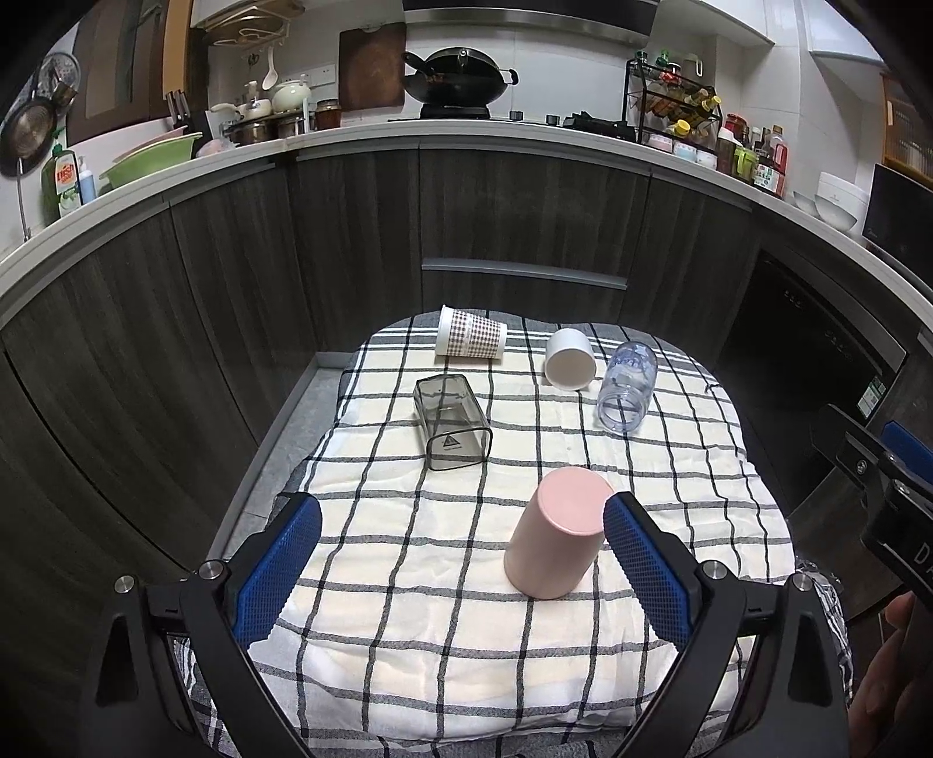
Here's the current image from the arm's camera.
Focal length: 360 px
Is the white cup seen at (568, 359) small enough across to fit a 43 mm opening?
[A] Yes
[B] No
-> [B]
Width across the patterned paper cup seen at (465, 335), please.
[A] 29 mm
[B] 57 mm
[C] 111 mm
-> [B]
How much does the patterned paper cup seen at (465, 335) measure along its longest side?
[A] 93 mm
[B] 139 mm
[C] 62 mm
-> [A]
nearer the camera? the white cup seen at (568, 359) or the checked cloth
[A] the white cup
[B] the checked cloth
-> [B]
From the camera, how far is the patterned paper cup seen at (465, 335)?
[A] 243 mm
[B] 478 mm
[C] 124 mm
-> [B]
